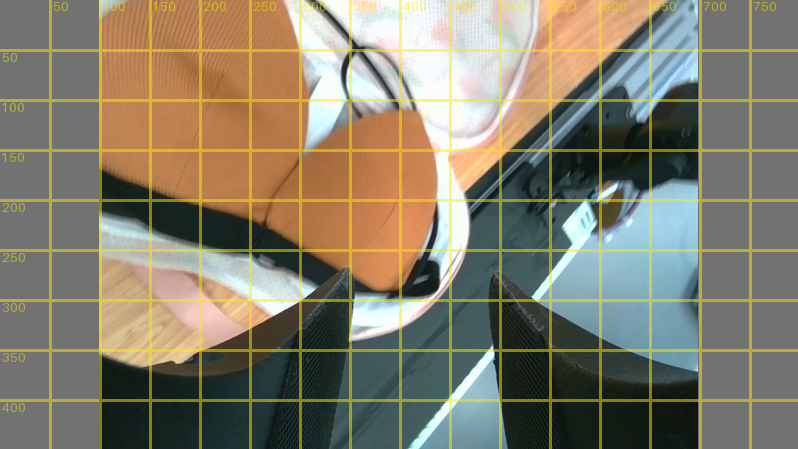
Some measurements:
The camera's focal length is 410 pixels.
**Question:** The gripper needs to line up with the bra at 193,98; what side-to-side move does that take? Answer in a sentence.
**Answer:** Centering the tool tip on the bra at 193,98 calls for a sideways translation of 132 mm left.

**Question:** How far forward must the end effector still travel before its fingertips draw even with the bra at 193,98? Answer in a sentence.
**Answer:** Moving straight along its axis, the tool tip reaches the level of the bra at 193,98 after 124 mm.

